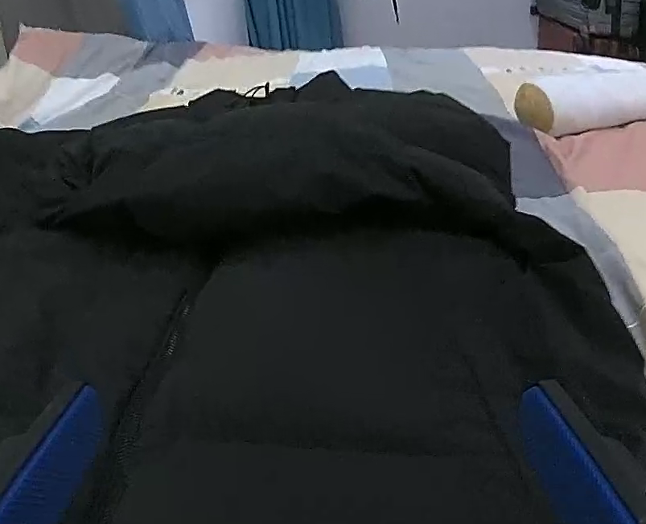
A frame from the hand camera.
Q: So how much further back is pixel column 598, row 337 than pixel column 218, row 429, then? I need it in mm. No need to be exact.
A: Roughly 42 mm
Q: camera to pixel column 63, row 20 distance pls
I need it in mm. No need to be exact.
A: Roughly 1401 mm
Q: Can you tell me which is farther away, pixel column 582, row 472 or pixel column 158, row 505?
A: Pixel column 158, row 505
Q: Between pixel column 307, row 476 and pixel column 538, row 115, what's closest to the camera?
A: Pixel column 307, row 476
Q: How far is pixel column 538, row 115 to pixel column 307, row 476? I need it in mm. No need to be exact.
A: Roughly 515 mm
